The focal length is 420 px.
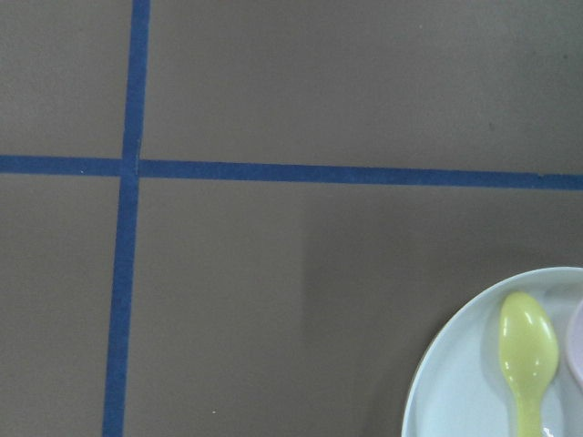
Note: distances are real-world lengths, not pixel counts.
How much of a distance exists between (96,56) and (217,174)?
0.09 metres

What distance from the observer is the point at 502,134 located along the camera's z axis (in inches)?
9.90

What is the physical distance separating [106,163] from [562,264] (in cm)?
26.2

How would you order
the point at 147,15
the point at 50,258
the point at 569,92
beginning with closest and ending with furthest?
the point at 50,258 → the point at 147,15 → the point at 569,92

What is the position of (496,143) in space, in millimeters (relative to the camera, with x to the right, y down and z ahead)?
(121, -46, 250)

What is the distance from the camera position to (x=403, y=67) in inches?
9.87

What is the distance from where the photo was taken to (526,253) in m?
0.24

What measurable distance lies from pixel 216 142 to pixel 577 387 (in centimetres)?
23.5

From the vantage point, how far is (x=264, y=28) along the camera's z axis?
0.24 m

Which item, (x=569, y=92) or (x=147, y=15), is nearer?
(x=147, y=15)

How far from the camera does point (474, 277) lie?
239mm

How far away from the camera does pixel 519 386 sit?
0.22 m

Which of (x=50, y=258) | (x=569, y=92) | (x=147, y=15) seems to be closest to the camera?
(x=50, y=258)

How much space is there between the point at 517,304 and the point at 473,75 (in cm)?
13.6

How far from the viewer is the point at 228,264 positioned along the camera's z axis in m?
0.23

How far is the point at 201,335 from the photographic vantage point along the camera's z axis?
0.717 ft

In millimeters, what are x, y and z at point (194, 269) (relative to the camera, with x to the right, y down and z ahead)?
(-51, 25, 223)

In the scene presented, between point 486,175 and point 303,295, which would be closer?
point 303,295

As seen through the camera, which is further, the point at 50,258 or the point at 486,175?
the point at 486,175

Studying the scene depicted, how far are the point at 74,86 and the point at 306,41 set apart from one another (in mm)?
131

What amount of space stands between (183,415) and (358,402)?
9.0 cm

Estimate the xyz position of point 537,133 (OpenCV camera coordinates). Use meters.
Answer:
(0.148, -0.053, 0.254)

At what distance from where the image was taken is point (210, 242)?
0.739ft
